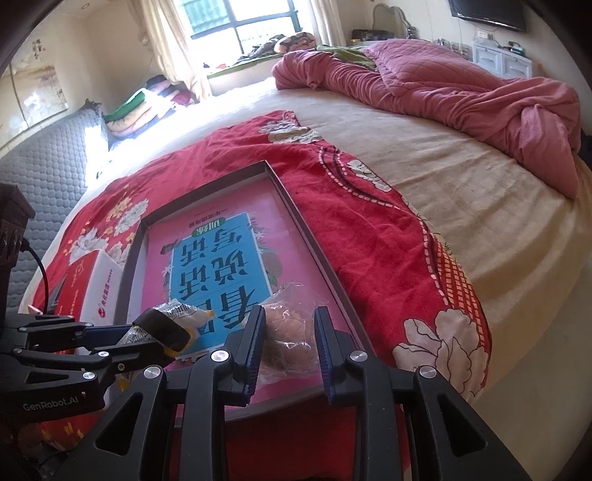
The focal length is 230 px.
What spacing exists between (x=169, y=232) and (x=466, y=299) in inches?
14.58

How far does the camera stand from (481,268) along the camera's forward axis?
0.163 meters

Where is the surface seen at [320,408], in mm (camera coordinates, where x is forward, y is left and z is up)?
(130, -20, -106)

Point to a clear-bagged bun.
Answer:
(286, 333)

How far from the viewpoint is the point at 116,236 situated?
36.9 cm

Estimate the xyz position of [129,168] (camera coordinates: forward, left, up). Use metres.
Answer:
(0.727, 0.676, 0.354)

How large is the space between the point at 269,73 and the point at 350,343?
3.070 m

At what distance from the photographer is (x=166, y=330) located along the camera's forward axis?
14.3cm

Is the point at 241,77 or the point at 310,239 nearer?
the point at 310,239

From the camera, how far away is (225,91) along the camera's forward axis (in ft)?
7.120

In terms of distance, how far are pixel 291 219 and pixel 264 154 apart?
0.577 feet

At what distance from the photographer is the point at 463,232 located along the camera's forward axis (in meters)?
0.195

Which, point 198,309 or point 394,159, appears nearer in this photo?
point 198,309

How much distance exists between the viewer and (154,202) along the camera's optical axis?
1.341ft

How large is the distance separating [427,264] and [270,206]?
7.68 inches

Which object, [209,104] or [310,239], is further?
[209,104]

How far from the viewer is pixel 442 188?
240mm

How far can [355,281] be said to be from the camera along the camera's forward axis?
0.598ft
